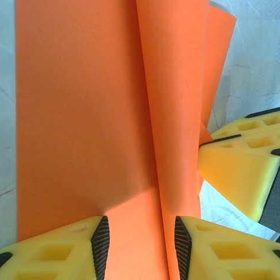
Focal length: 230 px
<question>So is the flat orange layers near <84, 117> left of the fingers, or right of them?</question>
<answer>left</answer>
